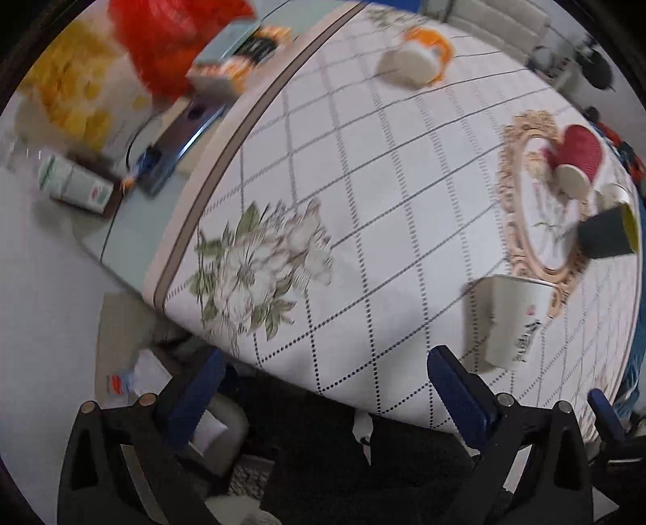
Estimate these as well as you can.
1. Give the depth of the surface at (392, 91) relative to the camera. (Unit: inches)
9.9 inches
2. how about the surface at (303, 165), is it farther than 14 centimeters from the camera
Yes
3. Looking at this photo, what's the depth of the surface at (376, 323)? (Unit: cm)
23.4 centimeters
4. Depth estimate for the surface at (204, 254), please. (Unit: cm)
25.0 centimeters
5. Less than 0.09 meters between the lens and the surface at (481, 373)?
No
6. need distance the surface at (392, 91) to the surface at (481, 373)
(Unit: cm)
36.5 centimeters
